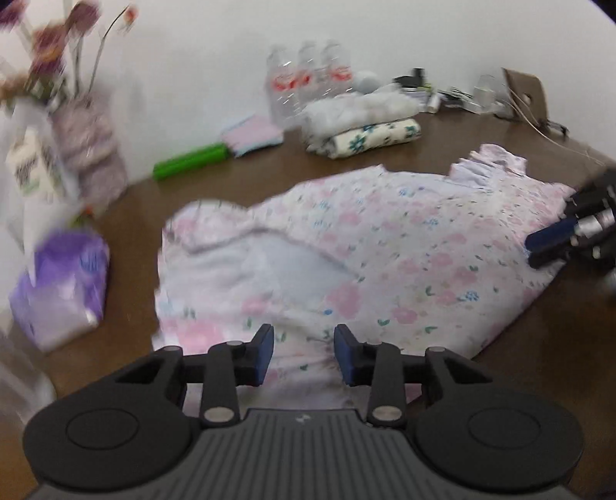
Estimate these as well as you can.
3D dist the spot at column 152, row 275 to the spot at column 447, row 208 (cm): 32
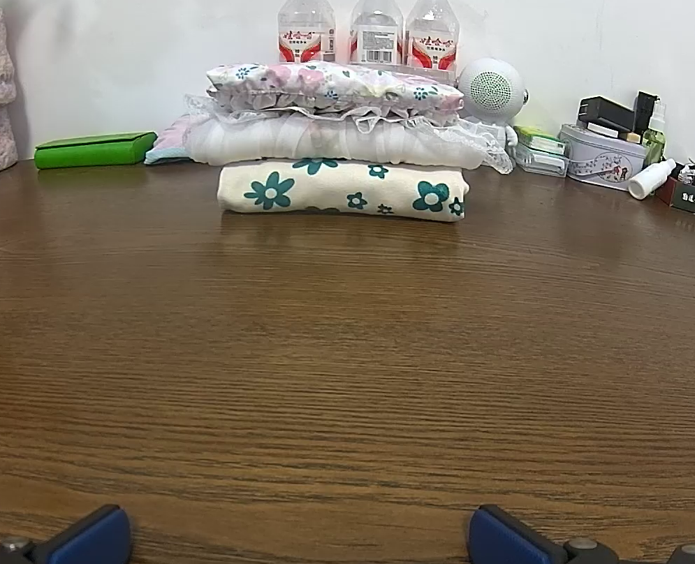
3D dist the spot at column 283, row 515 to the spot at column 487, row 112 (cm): 56
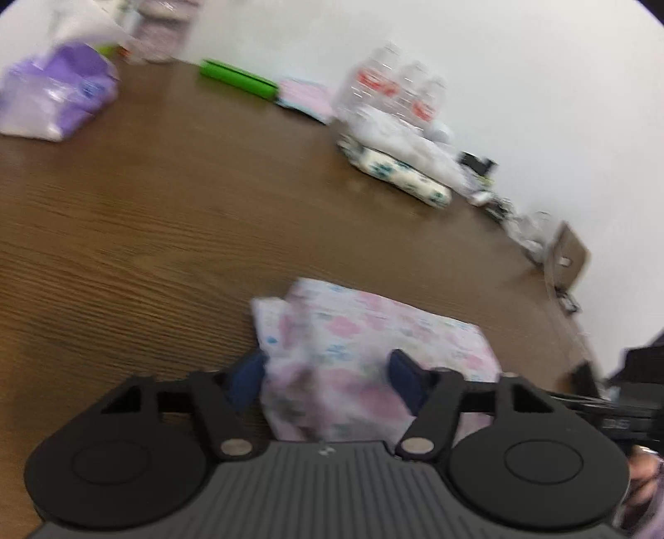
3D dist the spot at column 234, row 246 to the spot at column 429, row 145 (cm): 38
